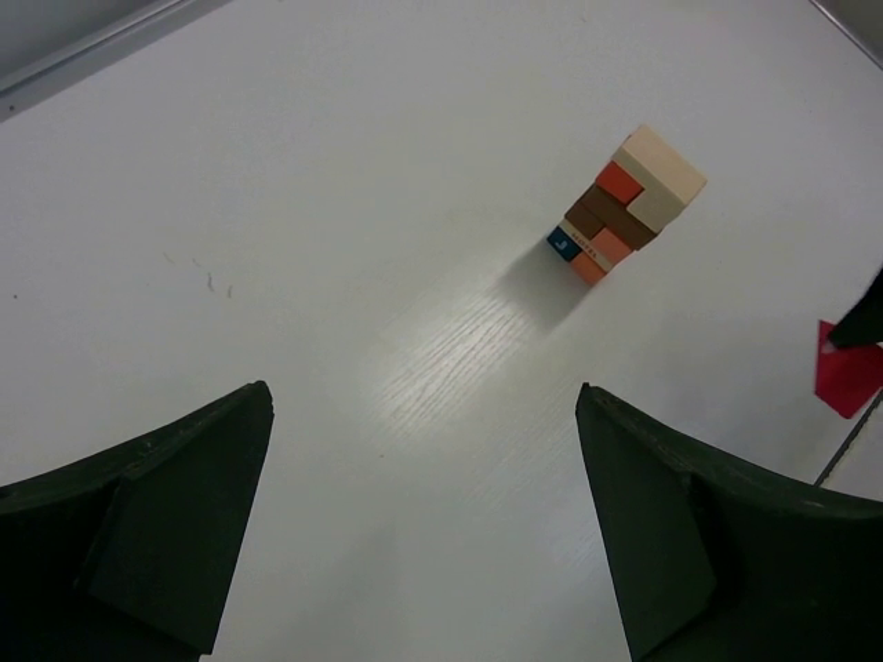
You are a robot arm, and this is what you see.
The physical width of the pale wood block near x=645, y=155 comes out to 3.1 cm.
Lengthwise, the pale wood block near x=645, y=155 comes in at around 5.9 cm.
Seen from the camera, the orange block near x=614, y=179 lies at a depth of 38.8 cm.
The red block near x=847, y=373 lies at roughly 30.1 cm from the camera.
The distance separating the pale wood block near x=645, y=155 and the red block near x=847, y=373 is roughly 18.0 cm.
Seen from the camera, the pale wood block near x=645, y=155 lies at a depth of 36.2 cm.
